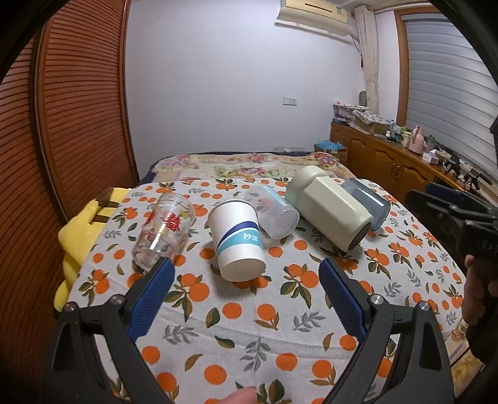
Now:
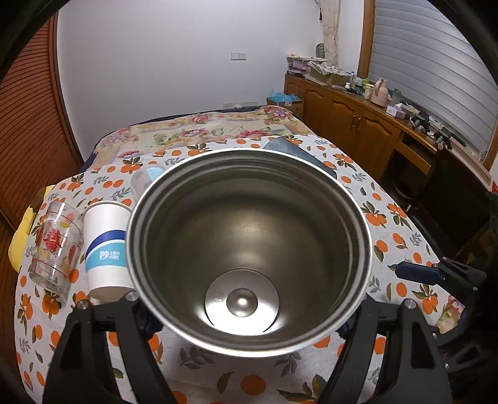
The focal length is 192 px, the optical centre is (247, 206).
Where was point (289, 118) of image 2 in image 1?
[337, 165]
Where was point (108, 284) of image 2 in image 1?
[252, 257]
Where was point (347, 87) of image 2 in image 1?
[387, 135]
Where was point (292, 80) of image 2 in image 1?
[338, 127]
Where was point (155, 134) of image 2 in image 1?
[215, 166]
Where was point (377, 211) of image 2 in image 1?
[416, 236]
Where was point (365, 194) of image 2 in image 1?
[407, 224]
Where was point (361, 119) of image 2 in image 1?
[400, 167]
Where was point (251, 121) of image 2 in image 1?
[303, 165]
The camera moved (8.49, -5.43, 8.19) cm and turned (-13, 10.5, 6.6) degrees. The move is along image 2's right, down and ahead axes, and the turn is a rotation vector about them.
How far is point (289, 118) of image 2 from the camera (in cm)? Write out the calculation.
Match in image 1: (337, 165)
Lens distortion: too large to triangulate
Depth ~ 118.3 cm
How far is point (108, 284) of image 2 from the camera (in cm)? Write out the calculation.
Match in image 1: (252, 257)
Lens distortion: too large to triangulate
Depth ~ 11.5 cm
